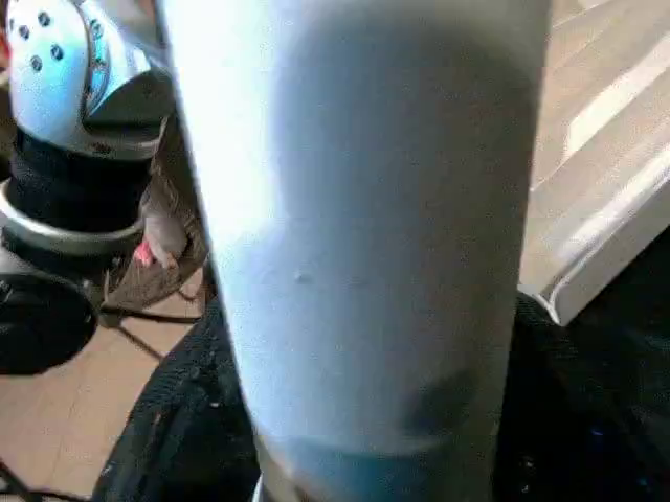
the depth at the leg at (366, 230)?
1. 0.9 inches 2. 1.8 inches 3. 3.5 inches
2.
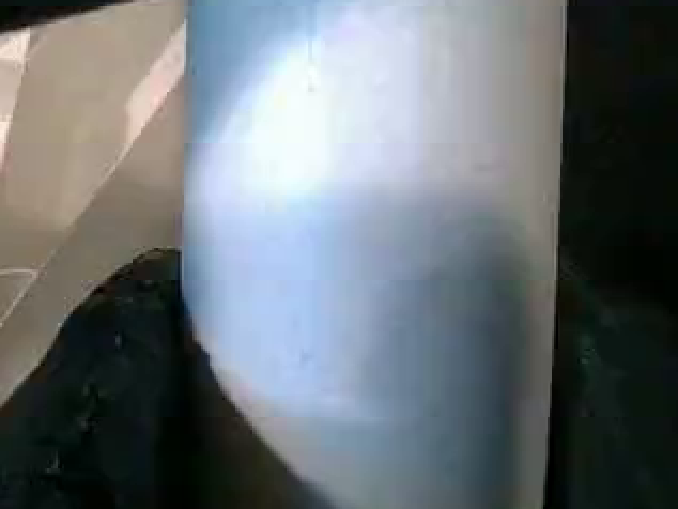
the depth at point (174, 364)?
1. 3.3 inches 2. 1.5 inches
1.
